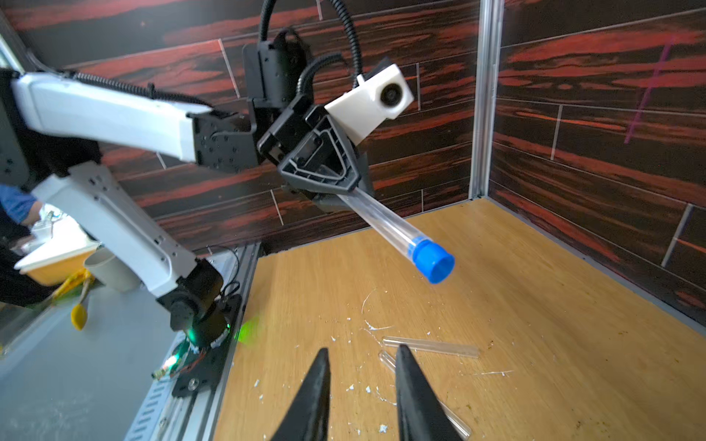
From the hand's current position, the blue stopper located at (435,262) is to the right.
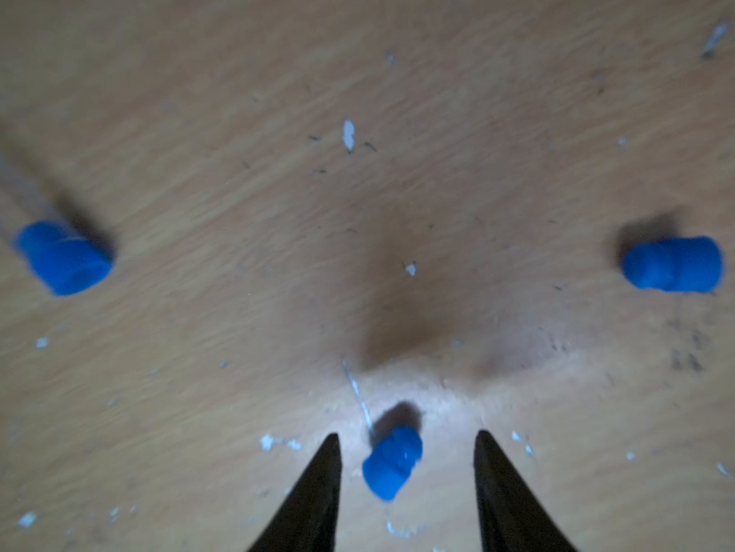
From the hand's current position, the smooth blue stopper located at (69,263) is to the left.
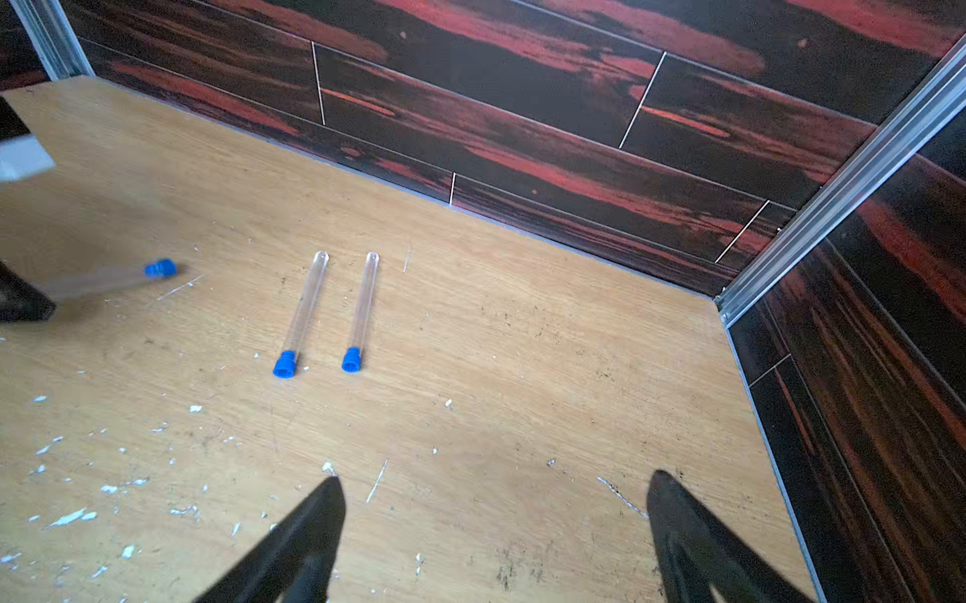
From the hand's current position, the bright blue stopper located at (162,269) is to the left.
